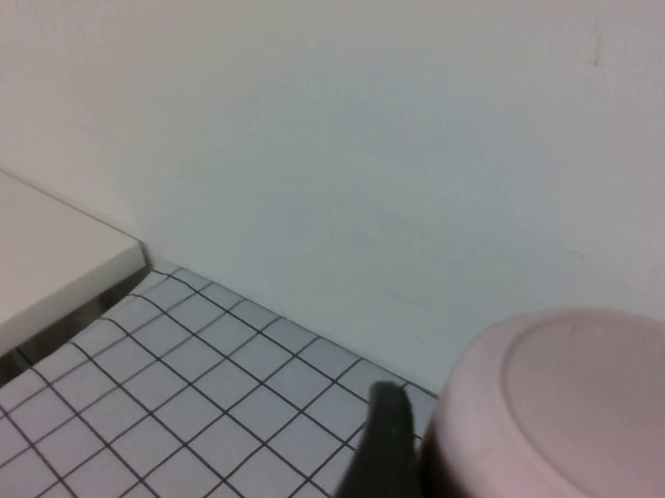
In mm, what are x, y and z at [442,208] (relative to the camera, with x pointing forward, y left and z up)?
(368, -69, 29)

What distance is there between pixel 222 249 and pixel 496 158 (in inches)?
11.79

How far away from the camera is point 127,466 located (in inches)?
17.54

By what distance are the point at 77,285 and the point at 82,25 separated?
24.9cm

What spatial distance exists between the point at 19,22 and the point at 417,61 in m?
0.412

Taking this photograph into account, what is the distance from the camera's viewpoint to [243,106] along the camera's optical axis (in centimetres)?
42.8

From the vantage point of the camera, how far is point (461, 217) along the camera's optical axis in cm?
36.2

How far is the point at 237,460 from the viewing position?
1.448 feet

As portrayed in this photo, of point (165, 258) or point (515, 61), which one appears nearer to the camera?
point (515, 61)

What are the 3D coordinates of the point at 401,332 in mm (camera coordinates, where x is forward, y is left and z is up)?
(461, -57, -56)

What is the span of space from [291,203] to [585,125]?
224 mm

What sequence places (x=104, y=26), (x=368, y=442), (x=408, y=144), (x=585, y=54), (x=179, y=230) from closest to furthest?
(x=368, y=442), (x=585, y=54), (x=408, y=144), (x=104, y=26), (x=179, y=230)

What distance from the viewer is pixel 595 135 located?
0.285 metres

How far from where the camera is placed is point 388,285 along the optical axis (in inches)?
17.34

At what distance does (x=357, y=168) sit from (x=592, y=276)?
0.150 metres

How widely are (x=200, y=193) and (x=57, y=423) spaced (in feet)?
0.696

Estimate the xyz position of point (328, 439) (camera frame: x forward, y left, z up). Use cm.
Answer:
(44.9, -0.3, -13.1)

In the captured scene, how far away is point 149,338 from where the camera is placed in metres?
0.550

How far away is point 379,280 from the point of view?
0.442 metres

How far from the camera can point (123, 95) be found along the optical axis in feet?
1.705

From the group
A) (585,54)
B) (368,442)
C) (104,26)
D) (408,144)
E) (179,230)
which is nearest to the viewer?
(368,442)

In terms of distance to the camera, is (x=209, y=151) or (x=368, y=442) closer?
(x=368, y=442)

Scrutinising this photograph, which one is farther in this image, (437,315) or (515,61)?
(437,315)
